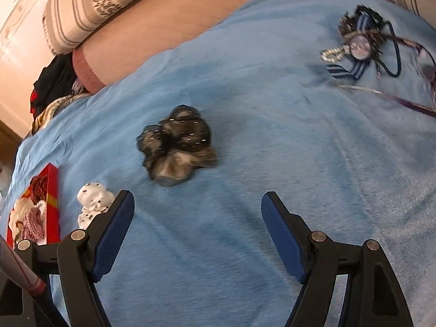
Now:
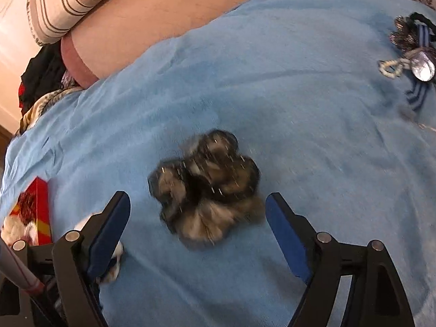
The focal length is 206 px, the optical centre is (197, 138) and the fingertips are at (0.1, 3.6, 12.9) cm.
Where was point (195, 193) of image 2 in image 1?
[166, 146]
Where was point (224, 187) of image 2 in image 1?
[184, 138]
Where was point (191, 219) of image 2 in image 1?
[162, 162]
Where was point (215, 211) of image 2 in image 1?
[179, 156]
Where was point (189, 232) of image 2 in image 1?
[161, 172]
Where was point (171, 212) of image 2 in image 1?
[150, 160]
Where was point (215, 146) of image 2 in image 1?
[181, 113]
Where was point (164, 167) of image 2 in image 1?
[147, 131]
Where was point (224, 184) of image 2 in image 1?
[184, 136]
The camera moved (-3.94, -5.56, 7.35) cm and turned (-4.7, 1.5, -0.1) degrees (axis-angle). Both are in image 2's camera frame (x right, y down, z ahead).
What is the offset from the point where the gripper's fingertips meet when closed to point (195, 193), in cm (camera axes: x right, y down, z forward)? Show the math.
Match in image 1: (166, 146)
Lens distortion: small
Corrected for the turn = (166, 146) rotated by (4.7, -1.5, 0.1) degrees = (160, 129)
Disparity in y = 129 - 193 = -64 px
Pixels from centre = 129 - 138 = -9 px
Depth = (focal length × move down - pixels from centre × move ahead) / disparity = (206 × (-5.56) - (-9) × 7.35) / (-64) = (-1145.36 - (-66.15)) / (-64) = -1079.21 / (-64) = 16.9 cm
Right of the camera ≈ -0.2 cm
Down from the camera ≈ 4.7 cm
From the fingertips = (right, down, depth) - fingertips = (-0.2, 4.7, 16.9) - (0.1, 3.6, 12.9) = (-0.3, 1.1, 4.0) cm
Between the fingers? no
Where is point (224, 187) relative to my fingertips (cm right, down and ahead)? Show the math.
Match in image 1: (184, 138)
Lens distortion: small
Corrected for the turn = (184, 138) rotated by (4.7, -1.5, 0.1) degrees = (179, 121)
Disparity in y = 121 - 187 = -66 px
Pixels from centre = 121 - 138 = -17 px
Depth = (focal length × move down - pixels from centre × move ahead) / disparity = (206 × (-5.56) - (-17) × 7.35) / (-66) = (-1145.36 - (-124.95)) / (-66) = -1020.41 / (-66) = 15.5 cm
Right of the camera = (x - centre x) × depth / focal length = (224 - 197) × 15.5 / 206 = 2.0 cm
Down from the camera = (y - centre y) × depth / focal length = (187 - 138) × 15.5 / 206 = 3.7 cm
From the fingertips = (right, down, depth) - fingertips = (2.0, 3.7, 15.5) - (0.1, 3.6, 12.9) = (1.9, 0.1, 2.6) cm
Between the fingers? no
